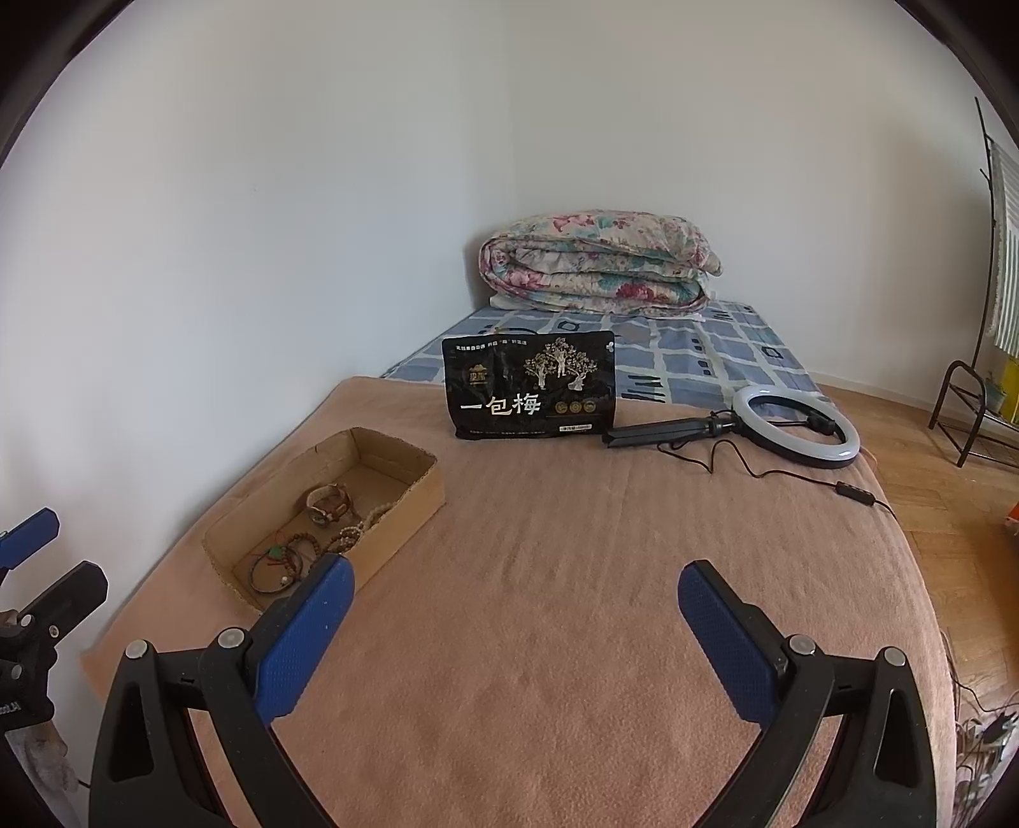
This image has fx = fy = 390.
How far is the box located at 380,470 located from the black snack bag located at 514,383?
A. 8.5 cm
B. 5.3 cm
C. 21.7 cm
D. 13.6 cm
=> C
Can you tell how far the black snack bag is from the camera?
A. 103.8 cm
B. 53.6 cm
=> B
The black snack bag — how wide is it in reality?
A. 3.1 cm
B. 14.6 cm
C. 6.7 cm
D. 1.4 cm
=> B
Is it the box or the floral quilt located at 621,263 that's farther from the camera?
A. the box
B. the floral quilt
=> B
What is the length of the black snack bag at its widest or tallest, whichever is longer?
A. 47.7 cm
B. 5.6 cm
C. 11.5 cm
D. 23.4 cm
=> D
